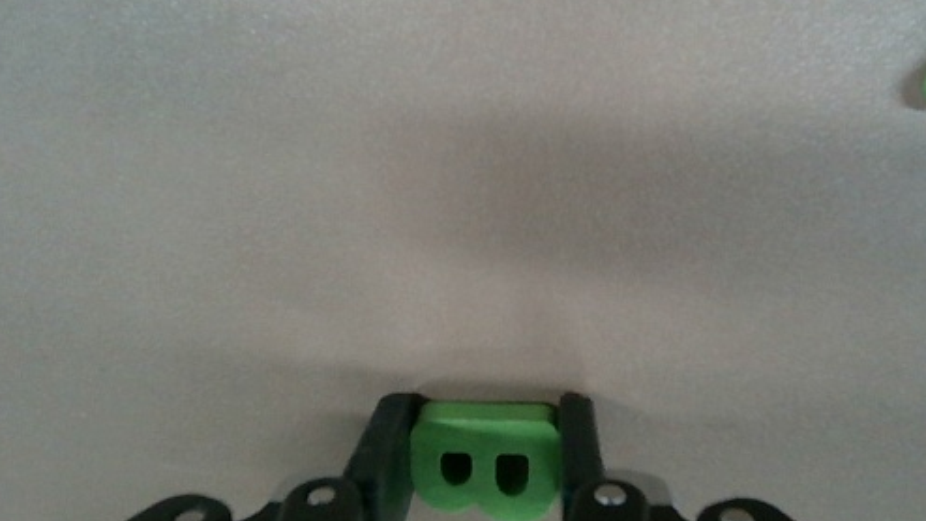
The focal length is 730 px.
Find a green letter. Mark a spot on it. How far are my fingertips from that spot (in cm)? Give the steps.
Where the fingertips would meet: pixel (483, 466), depth ≈ 16.4 cm
Green letter: pixel (482, 465), depth ≈ 14.9 cm
Ahead = object depth - fingertip depth = 14.9 - 16.4 = -1.5 cm
Right of the fingertips ≈ 0.1 cm
Down from the fingertips ≈ -0.6 cm
Distance = √(ahead² + right² + down²) = √((-1.5)² + 0.1² + (-0.6)²) = 1.6 cm
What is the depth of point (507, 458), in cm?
15.2
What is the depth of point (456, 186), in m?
0.148
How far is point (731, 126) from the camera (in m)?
0.147
